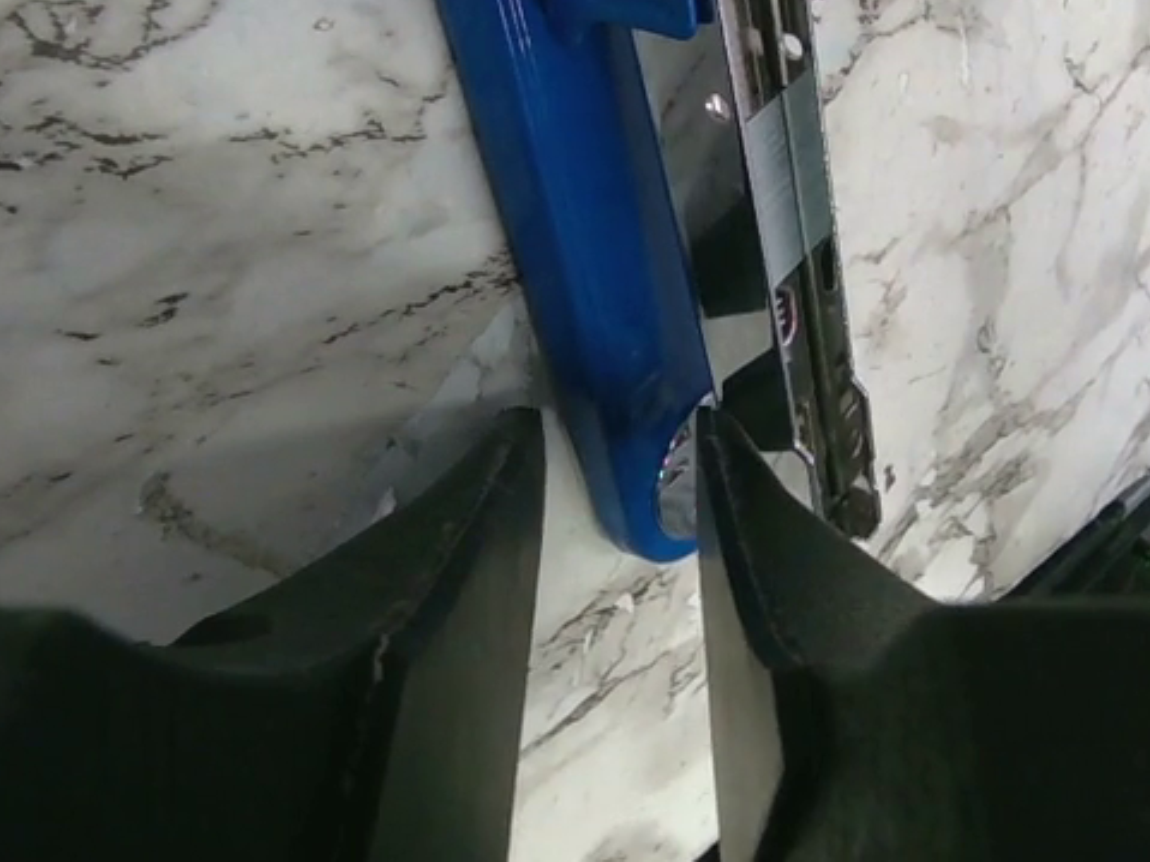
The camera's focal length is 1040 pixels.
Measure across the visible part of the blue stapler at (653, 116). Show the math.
True size ≈ 4.2 cm
Edges: (478, 139), (818, 96)
Size in pixels = √((818 − 478)² + (139 − 96)²) = 343 px
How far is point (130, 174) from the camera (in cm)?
9.8
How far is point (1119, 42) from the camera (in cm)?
27.2
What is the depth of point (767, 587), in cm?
8.3
